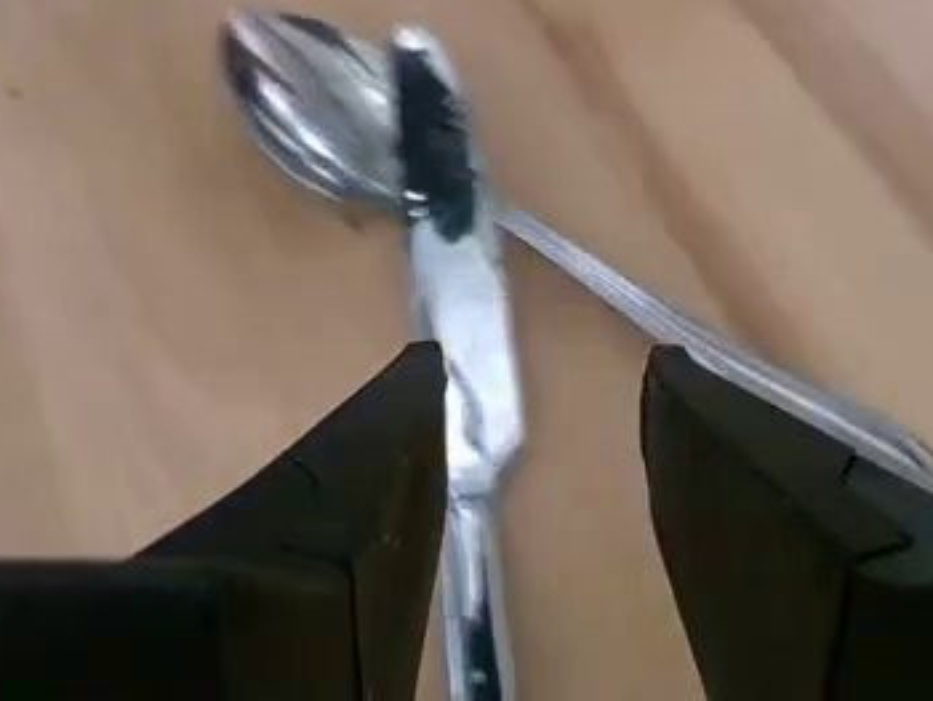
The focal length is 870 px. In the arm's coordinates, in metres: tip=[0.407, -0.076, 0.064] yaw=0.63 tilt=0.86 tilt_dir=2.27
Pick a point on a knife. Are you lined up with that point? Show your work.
Knife: at (465, 313)
Going straight down, the gripper lands at: (560, 500)
Error right in the picture ≈ -0.018 m
Error up in the picture ≈ 0.035 m
Picture right, in the arm's axes = (cos(yaw), sin(yaw)) = (cos(0.63), sin(0.63)) = (0.808, 0.589)
Picture up, in the arm's axes = (-sin(yaw), cos(yaw)) = (-0.589, 0.808)
Move = error right × picture right + error up × picture up = -0.018 × (0.808, 0.589) + 0.035 × (-0.589, 0.808) = (-0.035, 0.018) m
New position = tip + move = (0.407, -0.076) + (-0.035, 0.018) = (0.372, -0.058) m
Length of the move = √((-0.035)² + 0.018²) = 0.039 m
Lined up (within 0.02 m)? 0.039 ≥ 0.02, so no
